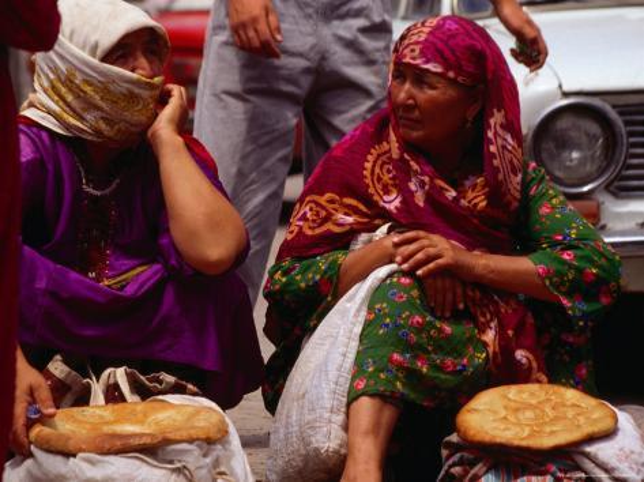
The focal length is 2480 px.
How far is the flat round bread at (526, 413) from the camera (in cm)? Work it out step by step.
Endpoints: (455, 417), (617, 417)
Actual size ~ 36.2 cm
Apparent size = 617 - 455 = 162 px
Distance = focal length * actual size / apparent size = 2480 * 36.2 / 162 = 554.2 cm
